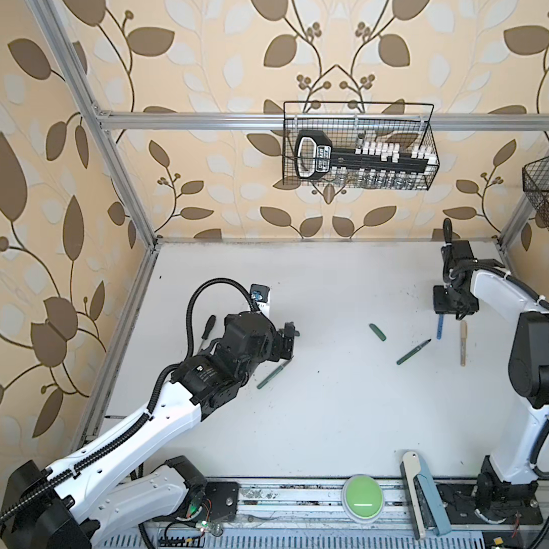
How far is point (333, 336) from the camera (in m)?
1.006
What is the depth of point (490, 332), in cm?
100.3
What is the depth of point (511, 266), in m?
1.209
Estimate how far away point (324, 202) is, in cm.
114.8
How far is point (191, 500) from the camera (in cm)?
65.4
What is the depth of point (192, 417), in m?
0.514
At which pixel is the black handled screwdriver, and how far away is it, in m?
(205, 333), 0.998 m
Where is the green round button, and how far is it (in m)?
(362, 501), 0.733 m
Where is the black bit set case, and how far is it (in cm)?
(366, 164), 84.6 cm
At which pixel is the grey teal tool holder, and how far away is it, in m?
(427, 511), 0.718 m
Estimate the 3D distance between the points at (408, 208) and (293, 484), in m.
0.831
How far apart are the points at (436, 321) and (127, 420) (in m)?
0.808
